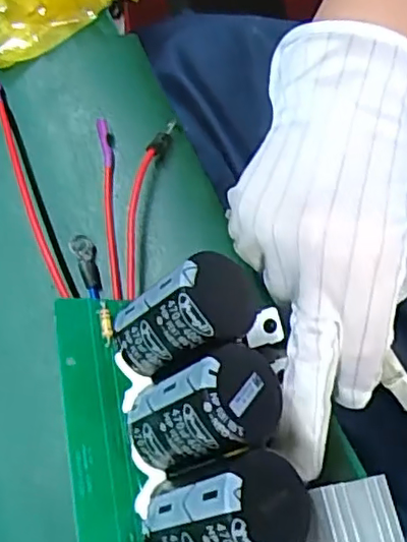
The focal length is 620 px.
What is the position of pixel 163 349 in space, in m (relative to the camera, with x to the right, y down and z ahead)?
(-0.015, 0.029, 0.239)

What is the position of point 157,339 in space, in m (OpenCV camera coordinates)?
(-0.017, 0.025, 0.239)

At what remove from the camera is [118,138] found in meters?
0.35

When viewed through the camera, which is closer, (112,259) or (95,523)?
(95,523)

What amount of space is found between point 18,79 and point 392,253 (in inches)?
9.68

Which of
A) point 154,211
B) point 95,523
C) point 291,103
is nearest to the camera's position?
point 95,523

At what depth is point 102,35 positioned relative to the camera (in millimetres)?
370

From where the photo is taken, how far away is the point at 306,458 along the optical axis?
25.9cm

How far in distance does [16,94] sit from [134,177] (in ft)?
0.30

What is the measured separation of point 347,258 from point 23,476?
178 mm

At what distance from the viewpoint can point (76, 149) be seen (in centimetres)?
34.9

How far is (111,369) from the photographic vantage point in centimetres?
25.3

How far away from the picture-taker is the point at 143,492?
0.785 feet

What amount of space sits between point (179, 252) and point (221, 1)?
2.109ft

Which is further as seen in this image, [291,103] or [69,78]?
[69,78]

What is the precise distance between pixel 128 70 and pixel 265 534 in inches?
10.46

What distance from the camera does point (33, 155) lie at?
34.7cm

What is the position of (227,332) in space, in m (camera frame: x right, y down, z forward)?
(0.009, 0.022, 0.226)

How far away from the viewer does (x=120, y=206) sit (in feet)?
1.11

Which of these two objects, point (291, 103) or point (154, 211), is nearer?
point (291, 103)

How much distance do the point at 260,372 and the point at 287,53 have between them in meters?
0.15

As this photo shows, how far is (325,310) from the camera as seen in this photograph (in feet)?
0.82

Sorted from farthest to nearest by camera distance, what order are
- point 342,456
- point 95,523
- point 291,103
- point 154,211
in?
point 154,211 → point 342,456 → point 291,103 → point 95,523
